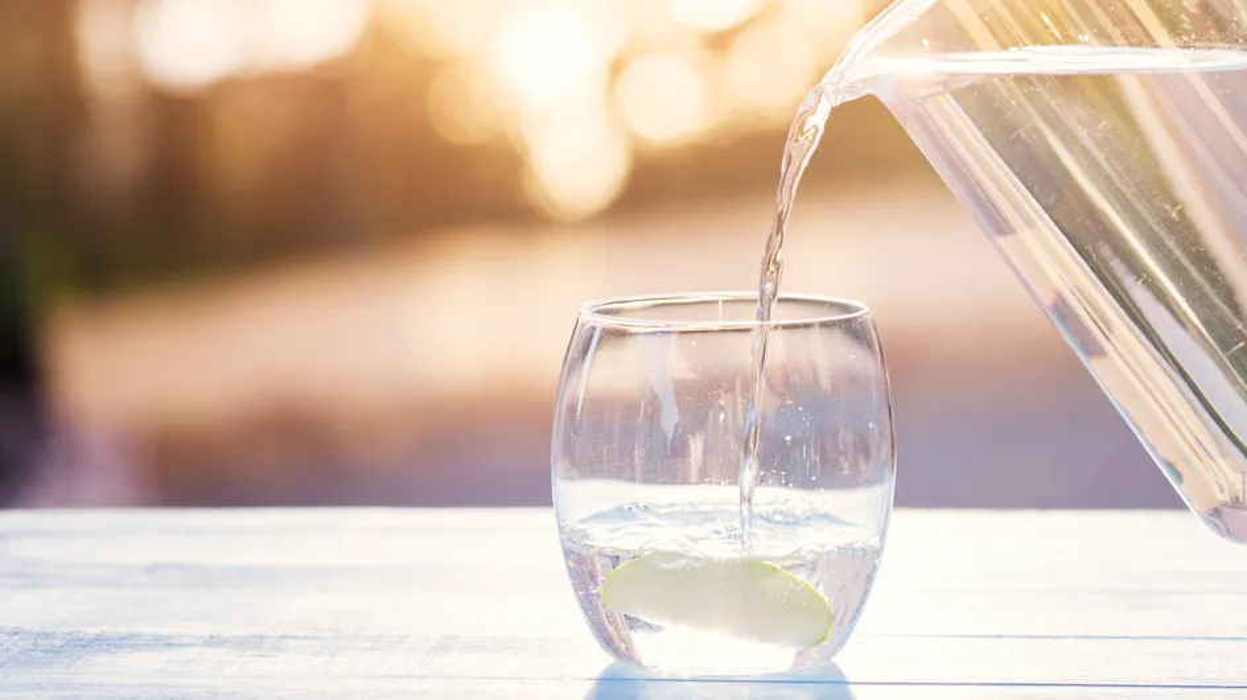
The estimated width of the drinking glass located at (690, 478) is 8 cm.
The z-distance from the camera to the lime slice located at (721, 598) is 56 cm.
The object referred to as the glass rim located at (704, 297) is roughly 8 cm long.
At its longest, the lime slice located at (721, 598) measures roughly 6 cm.
